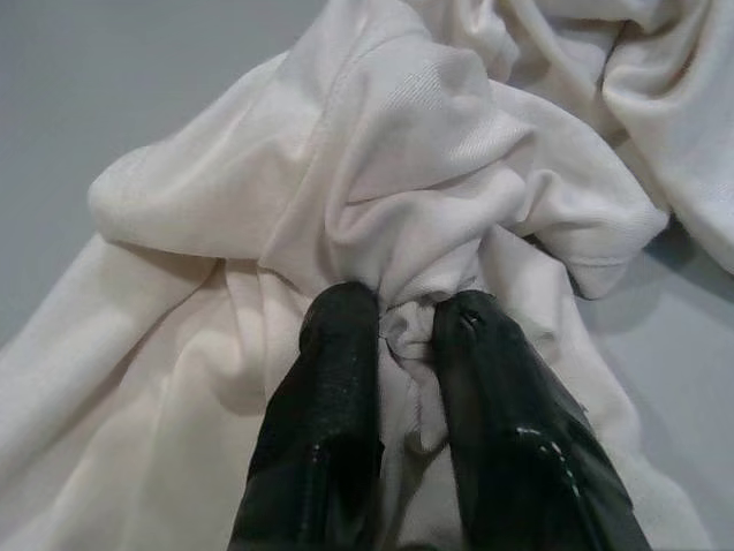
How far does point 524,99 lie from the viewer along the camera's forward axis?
4.43 inches

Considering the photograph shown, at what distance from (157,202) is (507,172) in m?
0.075

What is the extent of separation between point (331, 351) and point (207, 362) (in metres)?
0.042

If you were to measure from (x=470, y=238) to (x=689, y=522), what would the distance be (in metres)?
0.065

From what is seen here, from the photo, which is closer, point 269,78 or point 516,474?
point 516,474

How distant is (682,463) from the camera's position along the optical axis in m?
0.090

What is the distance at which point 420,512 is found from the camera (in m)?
0.079

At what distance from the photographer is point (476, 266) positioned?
0.100m

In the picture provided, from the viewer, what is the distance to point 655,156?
0.115 metres

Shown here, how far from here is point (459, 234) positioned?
0.301 ft

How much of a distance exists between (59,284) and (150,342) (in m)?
0.027

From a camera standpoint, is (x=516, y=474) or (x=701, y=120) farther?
(x=701, y=120)

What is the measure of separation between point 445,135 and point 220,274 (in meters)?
0.063

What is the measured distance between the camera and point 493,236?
0.339 ft

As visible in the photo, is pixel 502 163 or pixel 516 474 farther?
pixel 502 163

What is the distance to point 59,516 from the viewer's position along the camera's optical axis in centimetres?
9.1

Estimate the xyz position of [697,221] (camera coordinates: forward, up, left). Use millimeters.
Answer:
(113, 13, -80)

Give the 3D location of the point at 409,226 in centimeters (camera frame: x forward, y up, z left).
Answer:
(9.2, 1.0, -0.8)

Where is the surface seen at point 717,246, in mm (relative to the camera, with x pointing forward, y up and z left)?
(110, 7, -83)

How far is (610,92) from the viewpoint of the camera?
11.9 centimetres

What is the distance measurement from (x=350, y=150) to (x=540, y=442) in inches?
2.30
